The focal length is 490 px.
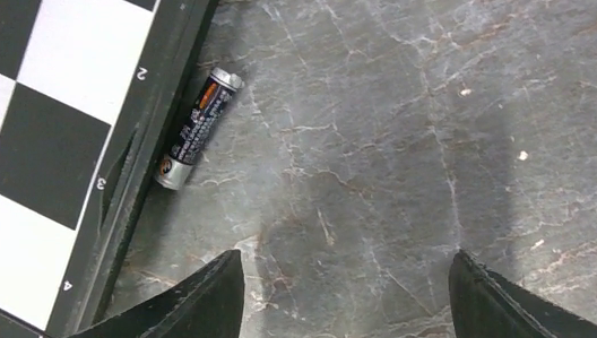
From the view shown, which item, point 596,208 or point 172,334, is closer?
point 172,334

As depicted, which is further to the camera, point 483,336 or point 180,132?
point 180,132

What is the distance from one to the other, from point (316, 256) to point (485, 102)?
72 millimetres

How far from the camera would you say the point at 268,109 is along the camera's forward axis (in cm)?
16.3

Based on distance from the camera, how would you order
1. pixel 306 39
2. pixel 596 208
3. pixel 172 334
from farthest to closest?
1. pixel 306 39
2. pixel 596 208
3. pixel 172 334

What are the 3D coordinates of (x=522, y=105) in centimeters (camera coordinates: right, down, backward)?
(6.8, -1.9, -14.2)

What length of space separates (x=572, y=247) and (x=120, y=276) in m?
0.15

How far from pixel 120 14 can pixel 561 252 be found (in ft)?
0.49

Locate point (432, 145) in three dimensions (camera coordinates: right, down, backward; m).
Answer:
(0.042, -0.007, -0.149)

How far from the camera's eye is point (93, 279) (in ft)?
0.52

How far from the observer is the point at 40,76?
0.16m

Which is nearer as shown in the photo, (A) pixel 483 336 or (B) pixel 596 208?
(A) pixel 483 336

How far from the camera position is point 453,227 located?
14.7 cm

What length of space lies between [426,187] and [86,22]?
11.4 centimetres

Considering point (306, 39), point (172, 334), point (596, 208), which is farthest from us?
point (306, 39)

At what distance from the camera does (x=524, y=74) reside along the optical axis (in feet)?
0.47

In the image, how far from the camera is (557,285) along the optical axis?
13.9 cm

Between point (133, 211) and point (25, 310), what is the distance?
5.0cm

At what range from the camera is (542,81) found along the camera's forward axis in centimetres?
14.0

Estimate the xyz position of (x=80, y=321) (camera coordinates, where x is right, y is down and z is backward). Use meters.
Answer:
(-0.068, 0.049, -0.159)

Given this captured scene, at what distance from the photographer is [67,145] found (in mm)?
159

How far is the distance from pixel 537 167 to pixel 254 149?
0.293 feet

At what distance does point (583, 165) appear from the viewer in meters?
0.14
